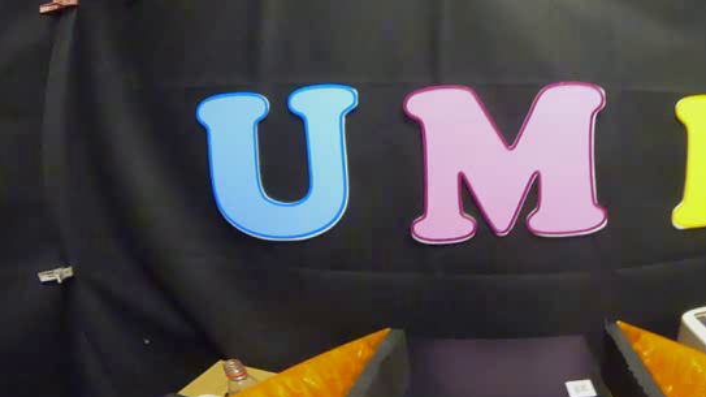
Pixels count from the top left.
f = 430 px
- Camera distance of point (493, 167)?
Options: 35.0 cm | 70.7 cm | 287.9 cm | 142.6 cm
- 70.7 cm
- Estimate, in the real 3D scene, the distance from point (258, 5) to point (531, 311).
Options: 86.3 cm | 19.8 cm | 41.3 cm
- 86.3 cm
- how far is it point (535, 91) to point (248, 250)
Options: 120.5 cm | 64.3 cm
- 64.3 cm
